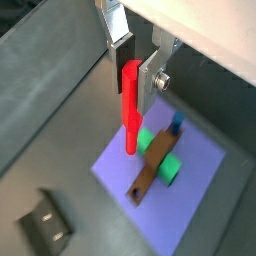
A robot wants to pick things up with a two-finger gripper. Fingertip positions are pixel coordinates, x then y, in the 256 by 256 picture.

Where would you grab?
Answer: [[139, 156], [158, 179]]

